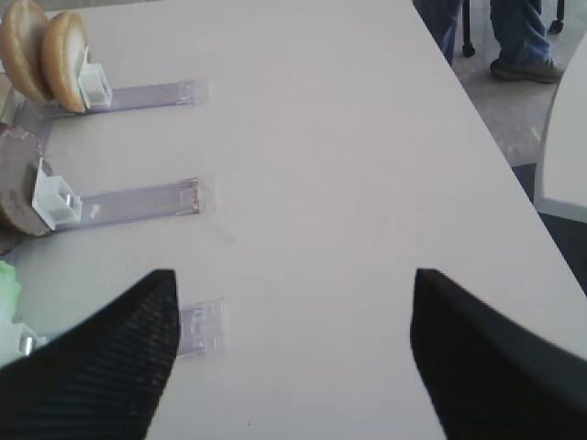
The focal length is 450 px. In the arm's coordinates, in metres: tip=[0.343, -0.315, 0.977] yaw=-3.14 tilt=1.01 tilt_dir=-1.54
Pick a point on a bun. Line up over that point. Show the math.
Bun: pixel (66, 37)
Where the gripper would land: (306, 435)
Error right in the image ≈ -0.216 m
Error up in the image ≈ 0.317 m
Image right, in the arm's axes = (cos(yaw), sin(yaw)) = (cos(-3.14), sin(-3.14)) = (-1.000, -0.002)
Image up, in the arm's axes = (-sin(yaw), cos(yaw)) = (0.002, -1.000)
Move = error right × image right + error up × image up = -0.216 × (-1.000, -0.002) + 0.317 × (0.002, -1.000) = (0.217, -0.317) m
Goal = tip + move = (0.343, -0.315) + (0.217, -0.317) = (0.560, -0.632) m
Distance to move = √(0.217² + (-0.317)²) = 0.384 m
Already lined up (within 0.02 m)? 0.384 ≥ 0.02, so no
